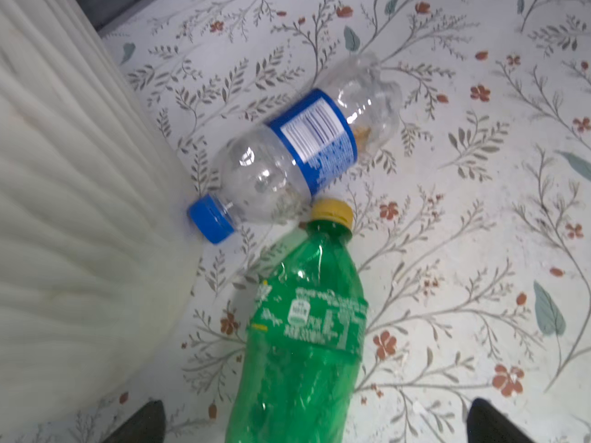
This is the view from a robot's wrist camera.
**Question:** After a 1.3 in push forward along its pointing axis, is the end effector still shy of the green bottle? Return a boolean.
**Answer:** True

